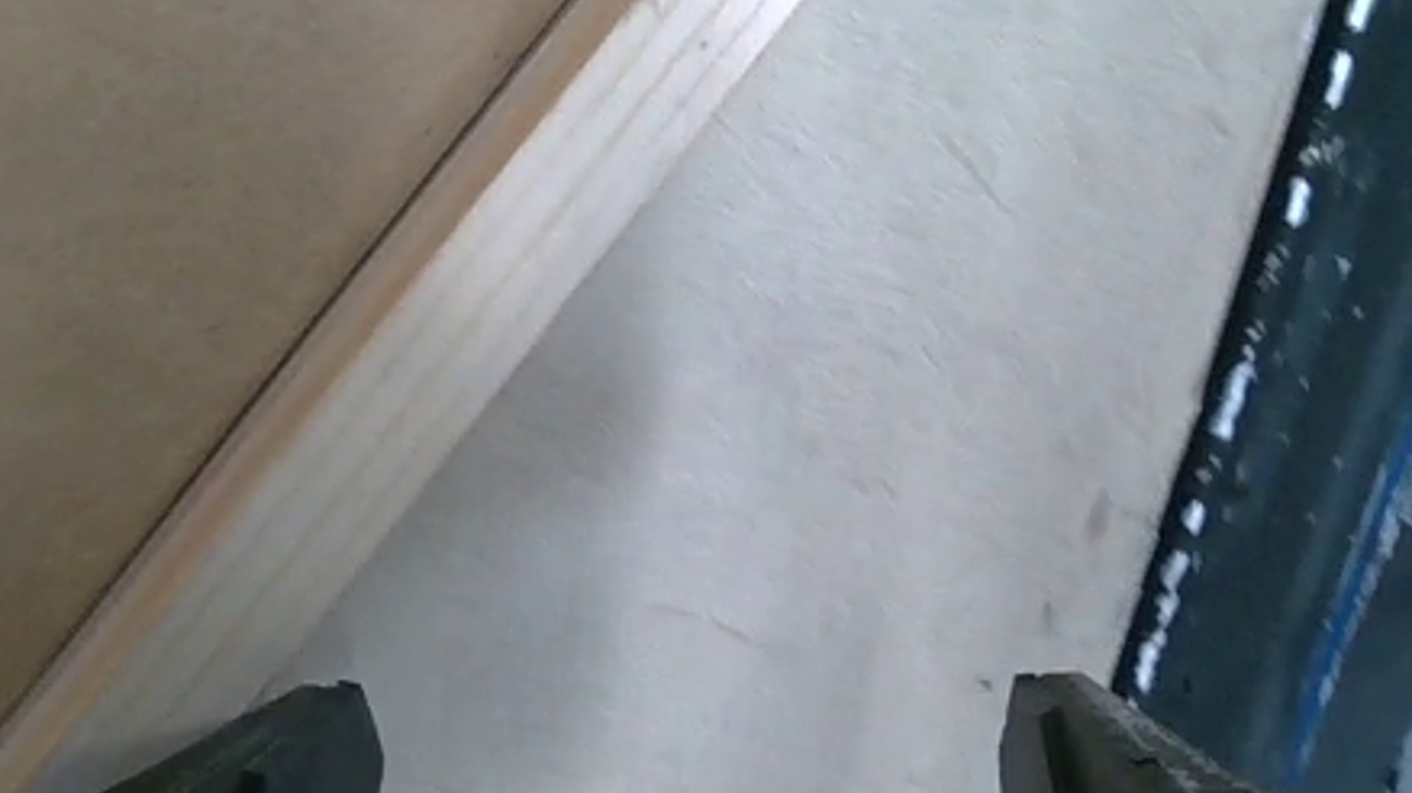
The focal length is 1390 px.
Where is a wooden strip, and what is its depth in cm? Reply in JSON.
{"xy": [404, 362], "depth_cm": 14.4}
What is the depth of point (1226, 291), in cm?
23.7
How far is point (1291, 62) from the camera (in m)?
0.226
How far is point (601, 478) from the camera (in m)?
0.170
